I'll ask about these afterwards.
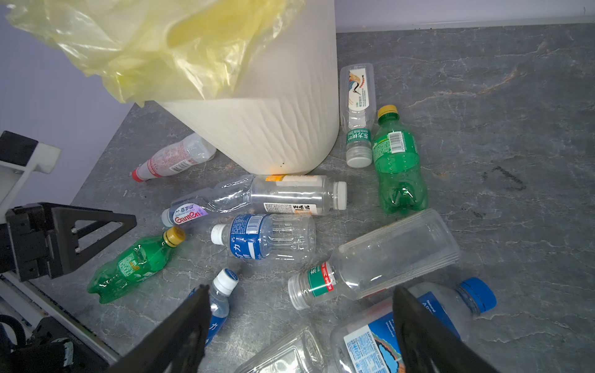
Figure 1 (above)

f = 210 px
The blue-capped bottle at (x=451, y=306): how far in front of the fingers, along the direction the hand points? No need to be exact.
7 cm.
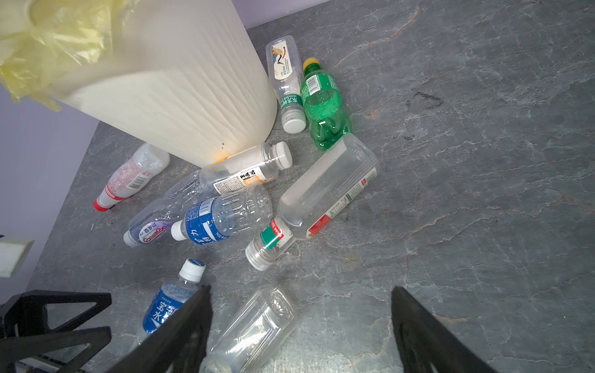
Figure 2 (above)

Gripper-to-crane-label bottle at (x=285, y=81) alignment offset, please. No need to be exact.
Left: 2 cm, up: 7 cm.
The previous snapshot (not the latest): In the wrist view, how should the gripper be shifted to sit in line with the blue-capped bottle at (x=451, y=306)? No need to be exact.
Right: 16 cm, down: 12 cm.
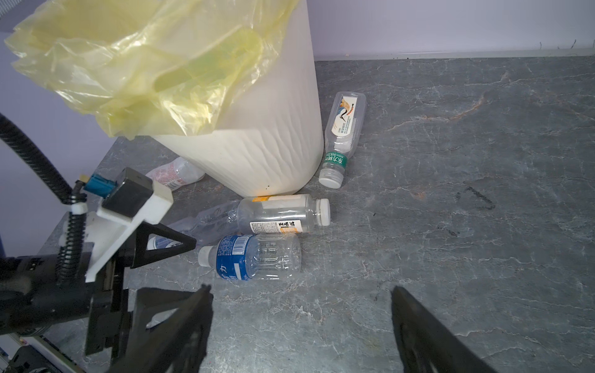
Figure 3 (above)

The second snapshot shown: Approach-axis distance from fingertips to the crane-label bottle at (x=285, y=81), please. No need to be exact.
32 cm.
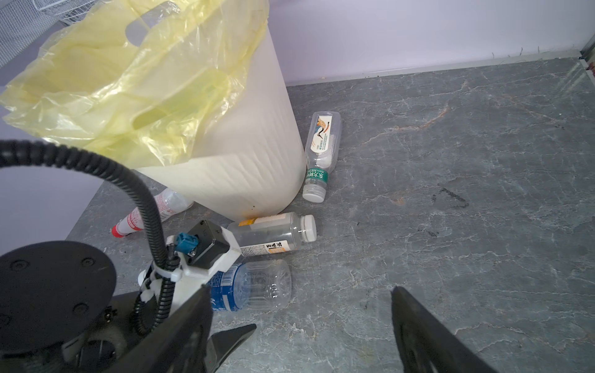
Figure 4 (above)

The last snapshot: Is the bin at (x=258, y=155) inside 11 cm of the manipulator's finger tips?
Nope.
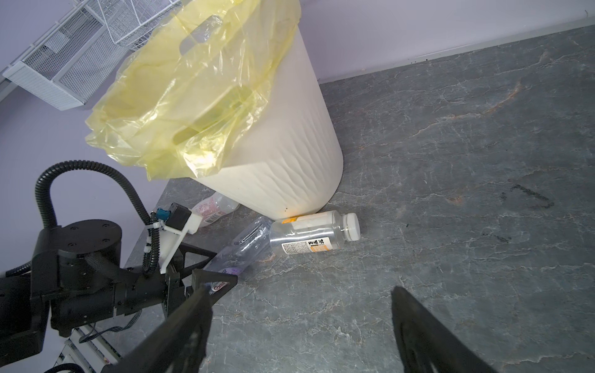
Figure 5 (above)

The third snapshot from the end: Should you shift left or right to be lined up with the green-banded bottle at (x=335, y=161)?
Right.
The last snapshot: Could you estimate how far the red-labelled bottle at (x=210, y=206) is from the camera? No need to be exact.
46 cm.
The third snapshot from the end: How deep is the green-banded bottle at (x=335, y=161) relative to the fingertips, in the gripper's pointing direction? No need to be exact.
26 cm.
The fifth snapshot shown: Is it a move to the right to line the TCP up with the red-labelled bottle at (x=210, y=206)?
Nope.
